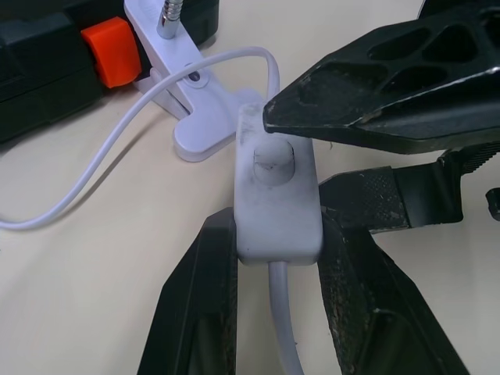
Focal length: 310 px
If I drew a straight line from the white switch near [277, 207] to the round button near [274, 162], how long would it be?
roughly 1.3 centimetres
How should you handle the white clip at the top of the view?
Hold it by its solid body and avoid tugging on the thin cable nearby.
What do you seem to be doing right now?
You seem to be holding a small white switch on a cable while a black, pointed tool or finger reaches over to press its button.
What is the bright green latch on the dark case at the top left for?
The latch-like part on that dark case is orange-red, not green, and it looks like it's for fastening the case.
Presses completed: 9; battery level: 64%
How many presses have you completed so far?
9 presses
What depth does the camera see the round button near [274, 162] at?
Looks like 8.6 centimetres.
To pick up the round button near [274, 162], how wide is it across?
Just about 1.1 centimetres.
